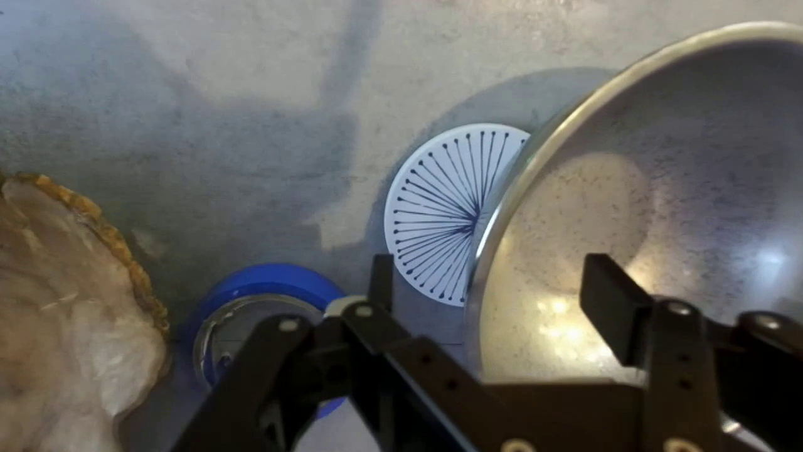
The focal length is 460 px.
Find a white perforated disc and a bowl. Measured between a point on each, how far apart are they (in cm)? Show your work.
White perforated disc: at (433, 220), depth ≈ 24.7 cm
Bowl: at (627, 182), depth ≈ 25.3 cm
Offset across the image ≈ 10.9 cm
Depth offset = 25.3 - 24.7 = 0.6 cm
Distance = sqrt(offset across the image^2 + depth offset^2) = sqrt(10.9^2 + 0.6^2) = 10.9 cm
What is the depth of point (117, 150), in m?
0.23
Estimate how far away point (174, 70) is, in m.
0.22
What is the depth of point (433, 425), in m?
0.08
